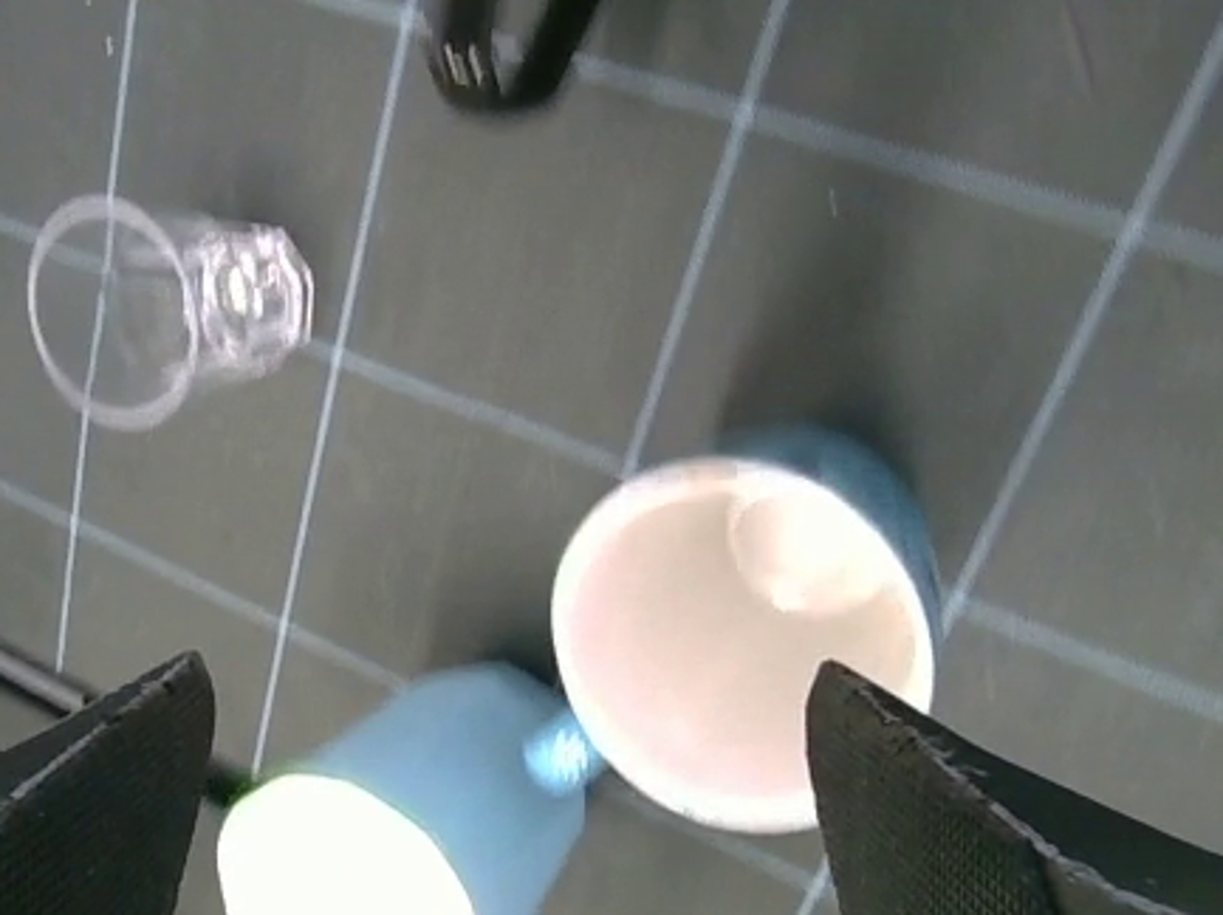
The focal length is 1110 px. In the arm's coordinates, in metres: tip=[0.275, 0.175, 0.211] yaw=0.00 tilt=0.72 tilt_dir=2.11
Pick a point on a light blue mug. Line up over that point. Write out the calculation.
Light blue mug: pixel (388, 871)
Spot straight below the gripper: (787, 451)
Gap right in the picture ≈ -0.074 m
Gap up in the picture ≈ -0.099 m
Picture right, in the arm's axes = (cos(yaw), sin(yaw)) = (cos(0.00), sin(0.00)) = (1.000, 0.000)
Picture up, in the arm's axes = (-sin(yaw), cos(yaw)) = (0.000, 1.000)
Move = gap right × picture right + gap up × picture up = -0.074 × (1.000, 0.000) + (-0.099) × (0.000, 1.000) = (-0.074, -0.099) m
Target = tip + move = (0.275, 0.175) + (-0.074, -0.099) = (0.201, 0.076) m
Distance to move = √((-0.074)² + (-0.099)²) = 0.124 m
Lined up to begin with (within 0.02 m)? 0.124 ≥ 0.02, so no
